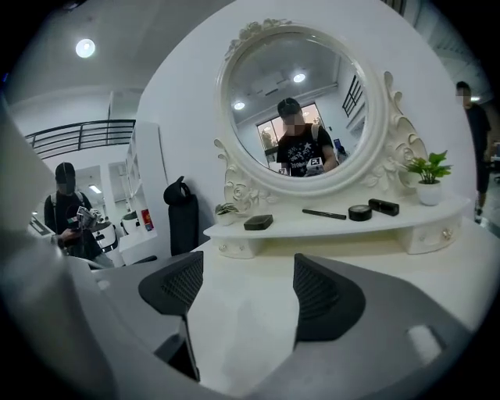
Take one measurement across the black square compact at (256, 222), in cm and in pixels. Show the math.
Actual size ~ 7.7 cm
Edge pixels: (243, 224), (272, 221)
Size in pixels = sqrt((272 - 243)**2 + (224 - 221)**2) = 29 px
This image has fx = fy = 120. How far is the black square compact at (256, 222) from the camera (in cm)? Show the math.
Distance = focal length * actual size / size in pixels = 120 * 7.7 / 29 = 31.9 cm
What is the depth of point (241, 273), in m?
0.270
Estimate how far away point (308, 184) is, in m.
0.287
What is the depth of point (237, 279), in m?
0.251
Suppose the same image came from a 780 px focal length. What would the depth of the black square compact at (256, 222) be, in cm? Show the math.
Distance = focal length * actual size / size in pixels = 780 * 7.7 / 29 = 207.1 cm
